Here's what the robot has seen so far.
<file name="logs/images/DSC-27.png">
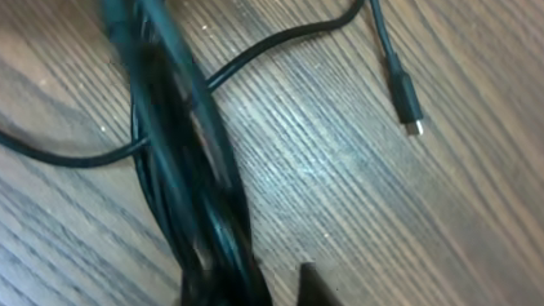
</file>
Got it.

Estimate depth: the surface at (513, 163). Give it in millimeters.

215 millimeters

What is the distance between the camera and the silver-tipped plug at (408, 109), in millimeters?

205 millimeters

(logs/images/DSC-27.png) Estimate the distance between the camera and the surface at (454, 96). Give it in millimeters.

211 millimeters

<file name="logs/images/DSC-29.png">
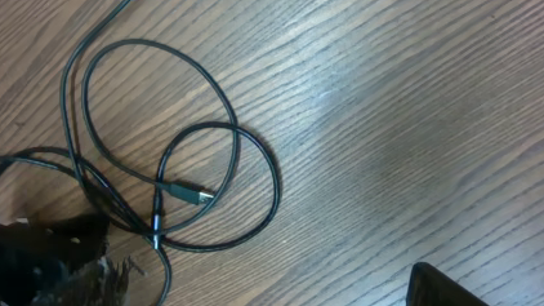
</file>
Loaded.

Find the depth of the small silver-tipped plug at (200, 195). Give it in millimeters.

340 millimeters

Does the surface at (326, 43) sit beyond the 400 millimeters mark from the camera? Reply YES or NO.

NO

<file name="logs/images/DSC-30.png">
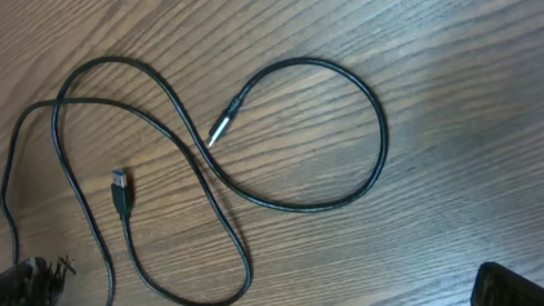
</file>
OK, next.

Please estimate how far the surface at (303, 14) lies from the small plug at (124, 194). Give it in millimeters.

215 millimeters

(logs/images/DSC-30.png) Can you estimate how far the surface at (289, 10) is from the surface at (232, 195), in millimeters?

147 millimeters

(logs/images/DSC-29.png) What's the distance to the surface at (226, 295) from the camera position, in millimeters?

358 millimeters

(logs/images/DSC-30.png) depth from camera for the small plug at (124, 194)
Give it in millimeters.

364 millimeters

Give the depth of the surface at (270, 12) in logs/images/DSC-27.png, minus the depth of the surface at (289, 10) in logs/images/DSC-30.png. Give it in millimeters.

-82 millimeters

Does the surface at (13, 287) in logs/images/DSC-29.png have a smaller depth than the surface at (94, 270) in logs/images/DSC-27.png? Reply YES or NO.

NO

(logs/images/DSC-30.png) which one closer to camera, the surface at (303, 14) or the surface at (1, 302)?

the surface at (1, 302)

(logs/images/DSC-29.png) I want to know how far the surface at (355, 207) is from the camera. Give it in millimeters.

325 millimeters

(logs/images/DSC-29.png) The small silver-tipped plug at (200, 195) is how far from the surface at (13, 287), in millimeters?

139 millimeters

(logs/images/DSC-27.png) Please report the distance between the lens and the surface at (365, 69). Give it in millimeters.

204 millimeters

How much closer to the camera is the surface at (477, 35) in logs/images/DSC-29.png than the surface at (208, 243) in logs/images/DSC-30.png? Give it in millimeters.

66 millimeters

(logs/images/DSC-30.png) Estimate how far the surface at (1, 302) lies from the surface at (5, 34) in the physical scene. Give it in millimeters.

385 millimeters

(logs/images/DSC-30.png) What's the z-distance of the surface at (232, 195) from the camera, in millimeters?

333 millimeters

